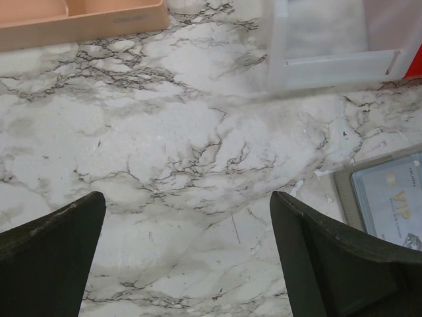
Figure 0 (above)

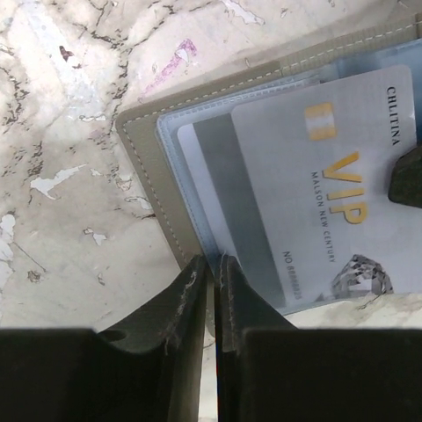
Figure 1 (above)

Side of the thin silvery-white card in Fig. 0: right.
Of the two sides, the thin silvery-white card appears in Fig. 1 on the right.
